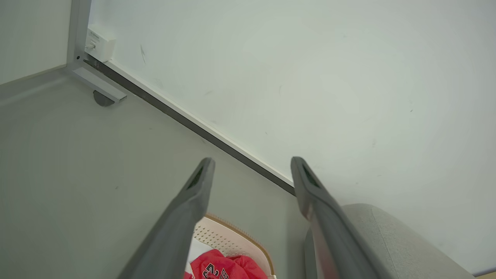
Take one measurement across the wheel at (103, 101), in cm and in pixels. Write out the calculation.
Physical size ≈ 6.3 cm
Opposite edges: (93, 95), (110, 105)
Size in the image = √((110 − 93)² + (105 − 95)²) = 20 px
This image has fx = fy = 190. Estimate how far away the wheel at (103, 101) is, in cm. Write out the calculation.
Distance = focal length × physical size ÷ size in the image = 190 × 6.3 ÷ 20 = 59.9 cm
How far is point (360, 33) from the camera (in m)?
0.542
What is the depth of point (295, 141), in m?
0.784
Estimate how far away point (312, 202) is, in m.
0.079
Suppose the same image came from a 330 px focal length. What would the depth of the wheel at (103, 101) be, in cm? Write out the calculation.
Distance = focal length × physical size ÷ size in the image = 330 × 6.3 ÷ 20 = 104.0 cm
